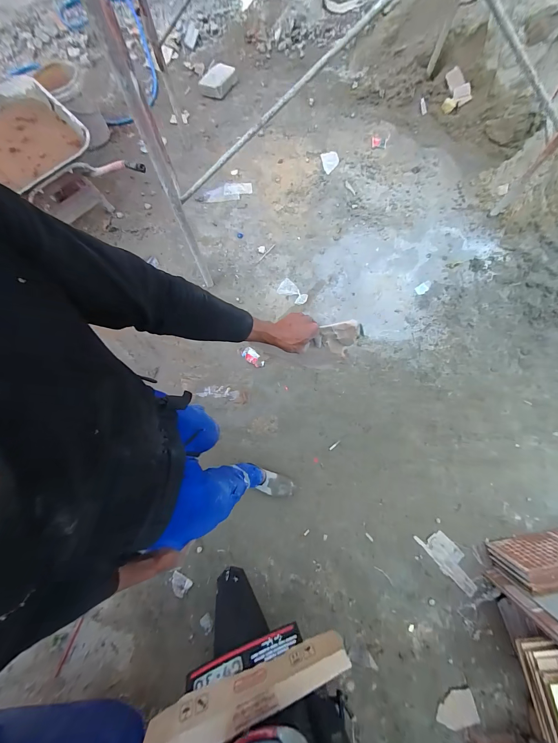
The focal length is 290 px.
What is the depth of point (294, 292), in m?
1.72
